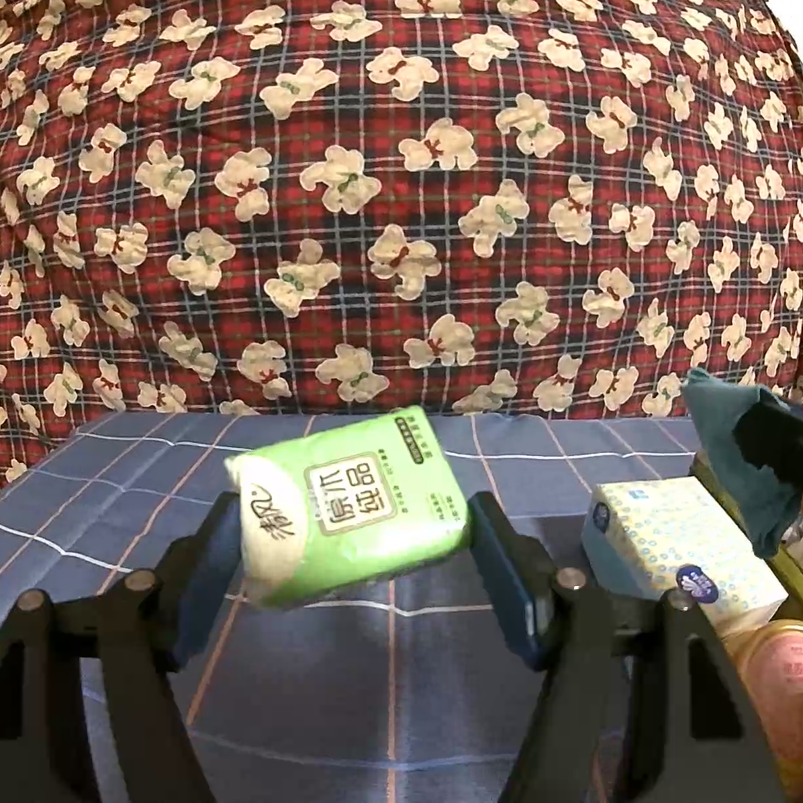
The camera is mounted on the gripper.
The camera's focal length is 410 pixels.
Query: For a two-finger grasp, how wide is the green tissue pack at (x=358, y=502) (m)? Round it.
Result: 0.06 m
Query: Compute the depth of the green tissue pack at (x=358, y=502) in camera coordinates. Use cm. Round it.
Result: 11 cm
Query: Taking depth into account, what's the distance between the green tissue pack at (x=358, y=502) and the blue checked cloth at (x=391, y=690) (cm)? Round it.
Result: 12 cm
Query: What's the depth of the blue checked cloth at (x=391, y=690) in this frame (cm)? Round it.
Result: 15 cm
